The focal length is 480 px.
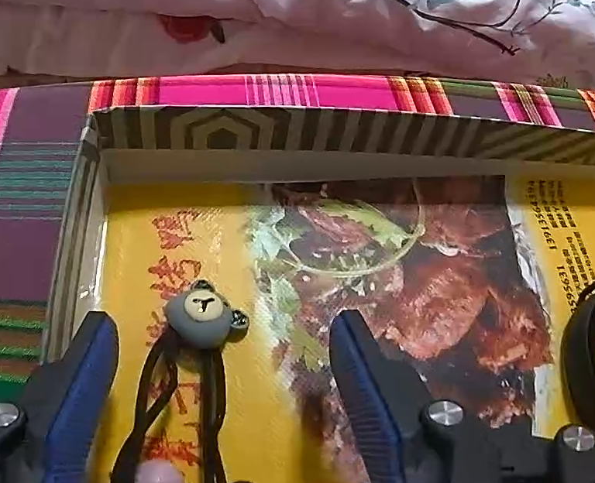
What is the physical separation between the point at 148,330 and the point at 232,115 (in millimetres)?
77

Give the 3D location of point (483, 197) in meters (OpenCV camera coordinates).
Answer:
(0.080, -0.017, 0.194)

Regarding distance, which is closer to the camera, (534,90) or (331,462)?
(331,462)

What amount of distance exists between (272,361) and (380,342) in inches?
1.44

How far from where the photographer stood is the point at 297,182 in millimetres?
182

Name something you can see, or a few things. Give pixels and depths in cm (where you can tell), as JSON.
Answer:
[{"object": "patterned tray", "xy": [311, 128], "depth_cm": 16.5}, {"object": "bear-charm cord", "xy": [183, 437]}]

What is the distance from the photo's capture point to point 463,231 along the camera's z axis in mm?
183

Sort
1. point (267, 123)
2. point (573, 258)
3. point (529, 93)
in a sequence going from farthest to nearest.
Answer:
point (529, 93)
point (573, 258)
point (267, 123)

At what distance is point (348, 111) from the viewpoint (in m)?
0.162

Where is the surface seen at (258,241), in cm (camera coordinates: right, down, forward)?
(-1.4, 0.0, 16.6)

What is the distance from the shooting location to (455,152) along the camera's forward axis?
0.185 m

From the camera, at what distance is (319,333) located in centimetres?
15.3

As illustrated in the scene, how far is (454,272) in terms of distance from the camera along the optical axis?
17.4cm

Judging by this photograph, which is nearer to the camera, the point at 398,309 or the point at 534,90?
the point at 398,309

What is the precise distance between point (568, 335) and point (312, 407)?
104 millimetres

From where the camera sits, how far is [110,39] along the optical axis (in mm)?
417

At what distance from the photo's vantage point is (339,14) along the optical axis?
40.9 centimetres

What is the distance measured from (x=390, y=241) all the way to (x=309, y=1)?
12.31 inches
